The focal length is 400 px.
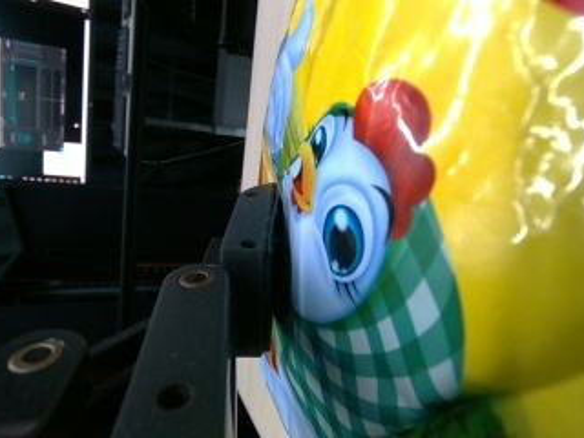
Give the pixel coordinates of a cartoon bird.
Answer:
[347,219]

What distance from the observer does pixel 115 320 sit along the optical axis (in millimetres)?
1586

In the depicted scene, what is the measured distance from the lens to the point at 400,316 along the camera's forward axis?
2.45 inches

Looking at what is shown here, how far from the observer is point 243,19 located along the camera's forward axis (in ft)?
4.01

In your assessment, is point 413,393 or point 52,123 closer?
point 413,393

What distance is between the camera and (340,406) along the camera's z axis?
7.8cm

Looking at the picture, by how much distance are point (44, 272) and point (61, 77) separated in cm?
81.4

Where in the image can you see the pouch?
[502, 227]

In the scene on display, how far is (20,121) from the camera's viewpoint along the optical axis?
1.44 meters

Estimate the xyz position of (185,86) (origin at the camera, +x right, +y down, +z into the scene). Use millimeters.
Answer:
(-494, -617, 1849)

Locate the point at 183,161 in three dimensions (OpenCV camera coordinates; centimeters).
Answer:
(-50.8, -27.1, 187.2)

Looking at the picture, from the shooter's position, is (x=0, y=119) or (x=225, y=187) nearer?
(x=0, y=119)

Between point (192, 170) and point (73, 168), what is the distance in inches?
20.97

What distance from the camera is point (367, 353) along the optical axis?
69 millimetres

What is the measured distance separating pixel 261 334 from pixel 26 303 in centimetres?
171.6

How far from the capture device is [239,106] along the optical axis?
1.70 metres

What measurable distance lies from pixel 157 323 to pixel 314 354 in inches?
1.31

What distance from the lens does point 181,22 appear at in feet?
3.62

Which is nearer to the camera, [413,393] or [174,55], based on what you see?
[413,393]
